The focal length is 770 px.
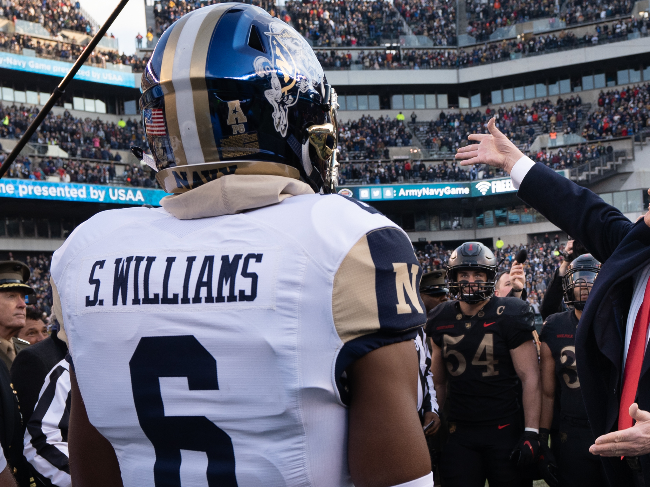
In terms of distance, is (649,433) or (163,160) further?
(649,433)

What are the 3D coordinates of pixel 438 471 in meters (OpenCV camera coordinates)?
(0.88, 1.77, 6.05)

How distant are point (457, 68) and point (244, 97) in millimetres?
42057

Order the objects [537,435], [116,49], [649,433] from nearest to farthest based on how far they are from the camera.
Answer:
[649,433] → [537,435] → [116,49]

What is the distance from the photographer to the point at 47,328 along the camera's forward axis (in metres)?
7.71

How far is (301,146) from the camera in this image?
67.0 inches

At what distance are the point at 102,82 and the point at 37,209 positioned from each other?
717cm

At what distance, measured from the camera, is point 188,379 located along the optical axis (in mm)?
1396

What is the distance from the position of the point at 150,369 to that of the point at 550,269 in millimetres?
31550

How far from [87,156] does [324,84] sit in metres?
33.7

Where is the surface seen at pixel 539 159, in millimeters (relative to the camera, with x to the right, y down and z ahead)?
(10209, -4003, 37053)

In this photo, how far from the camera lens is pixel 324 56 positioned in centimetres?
4200

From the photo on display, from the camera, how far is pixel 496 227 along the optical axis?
3769 cm

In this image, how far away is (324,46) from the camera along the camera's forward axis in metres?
42.6

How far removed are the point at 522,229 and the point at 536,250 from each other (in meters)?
3.30

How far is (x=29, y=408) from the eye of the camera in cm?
392

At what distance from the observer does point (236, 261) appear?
1.40m

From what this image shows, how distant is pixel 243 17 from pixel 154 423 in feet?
2.85

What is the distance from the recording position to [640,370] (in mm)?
2864

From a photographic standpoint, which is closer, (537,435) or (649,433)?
(649,433)

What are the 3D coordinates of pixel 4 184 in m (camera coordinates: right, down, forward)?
(-12.32, -2.28, 29.07)

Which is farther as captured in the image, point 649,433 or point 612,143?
point 612,143

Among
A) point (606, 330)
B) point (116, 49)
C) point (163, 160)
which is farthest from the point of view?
point (116, 49)
